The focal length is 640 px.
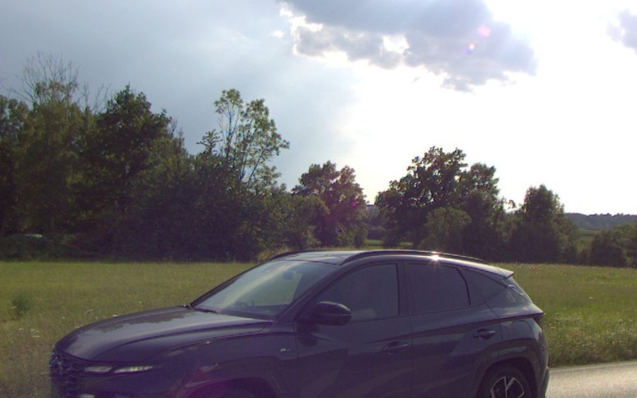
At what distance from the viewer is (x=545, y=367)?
19.2 feet

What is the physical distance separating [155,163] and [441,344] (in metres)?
43.2

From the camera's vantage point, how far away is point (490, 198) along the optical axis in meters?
70.3

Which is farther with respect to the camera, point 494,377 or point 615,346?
point 615,346

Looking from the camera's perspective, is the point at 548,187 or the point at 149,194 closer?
the point at 149,194

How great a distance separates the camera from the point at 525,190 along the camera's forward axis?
78491mm

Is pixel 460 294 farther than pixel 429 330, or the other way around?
pixel 460 294

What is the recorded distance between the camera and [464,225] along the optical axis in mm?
69724

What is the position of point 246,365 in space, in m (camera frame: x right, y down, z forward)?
(-0.50, 1.10, 4.31)

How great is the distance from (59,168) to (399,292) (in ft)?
153

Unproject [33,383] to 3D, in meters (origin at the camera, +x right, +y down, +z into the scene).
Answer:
(-3.12, 1.93, 6.75)

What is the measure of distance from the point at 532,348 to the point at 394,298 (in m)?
1.63

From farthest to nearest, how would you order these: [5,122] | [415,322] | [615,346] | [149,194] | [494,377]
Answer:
1. [5,122]
2. [149,194]
3. [615,346]
4. [494,377]
5. [415,322]

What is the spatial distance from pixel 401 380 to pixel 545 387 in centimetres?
170

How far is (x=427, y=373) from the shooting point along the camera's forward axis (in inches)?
195

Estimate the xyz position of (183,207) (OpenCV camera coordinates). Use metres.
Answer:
(-10.07, 0.61, 47.60)

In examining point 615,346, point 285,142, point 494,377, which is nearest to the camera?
point 494,377

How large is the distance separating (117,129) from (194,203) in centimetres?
923

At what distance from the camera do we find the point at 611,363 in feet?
34.1

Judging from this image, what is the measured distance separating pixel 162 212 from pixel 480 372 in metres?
43.5

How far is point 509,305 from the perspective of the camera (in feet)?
18.9

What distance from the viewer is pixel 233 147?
180 feet

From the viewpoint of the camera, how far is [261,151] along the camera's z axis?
55.2 metres
